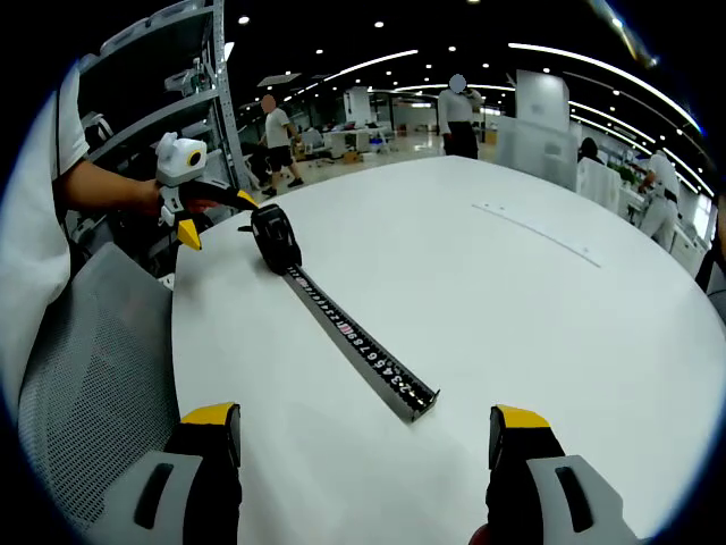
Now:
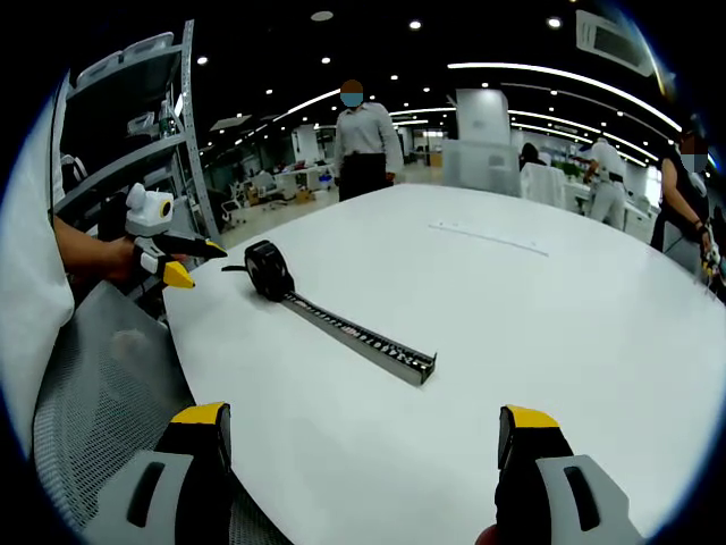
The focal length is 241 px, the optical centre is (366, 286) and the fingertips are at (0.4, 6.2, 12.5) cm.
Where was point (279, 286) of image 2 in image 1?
[283, 258]
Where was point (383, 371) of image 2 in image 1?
[373, 392]
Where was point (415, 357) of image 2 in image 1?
[414, 385]
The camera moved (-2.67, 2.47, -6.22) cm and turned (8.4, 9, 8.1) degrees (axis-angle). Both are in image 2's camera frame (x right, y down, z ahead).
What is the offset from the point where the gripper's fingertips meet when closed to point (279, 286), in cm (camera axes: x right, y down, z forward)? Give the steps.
Same point in image 1: (283, 258)
Lens distortion: small
Without the rotation = (283, 258) rotated by (-8.4, -9, -8.1) degrees = (237, 308)
Shift in x = 237 - 279 = -42 px
Pixels from centre = 237 - 366 = -129 px
Depth = (focal length * move right - pixels from centre * move ahead) / shift = (241 * (-2.67) - (-129) * (-6.22)) / (-42) = (-643.47 - 802.38) / (-42) = -1445.85 / (-42) = 34.4 cm
Right of the camera ≈ -12.9 cm
Down from the camera ≈ 0.0 cm
From the fingertips = (right, down, depth) - fingertips = (-12.9, 0.0, 34.4) - (0.4, 6.2, 12.5) = (-13.3, -6.2, 21.9) cm
Would the fingertips close on that exact spot? no
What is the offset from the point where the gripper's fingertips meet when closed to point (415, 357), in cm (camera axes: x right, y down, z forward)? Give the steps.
Same point in image 1: (414, 385)
Lens distortion: small
Without the rotation = (414, 385) rotated by (-8.4, -9, -8.1) degrees = (394, 420)
Shift in y = 420 - 357 = 63 px
Pixels from centre = 420 - 286 = 134 px
Depth = (focal length * move down - pixels from centre * move ahead) / shift = (241 * 2.47 - 134 * (-6.22)) / 63 = (595.27 - (-833.48)) / 63 = 1428.75 / 63 = 22.7 cm
Right of the camera ≈ 4.9 cm
Down from the camera ≈ 6.9 cm
From the fingertips = (right, down, depth) - fingertips = (4.9, 6.9, 22.7) - (0.4, 6.2, 12.5) = (4.5, 0.7, 10.2) cm
Would the fingertips close on that exact spot? no
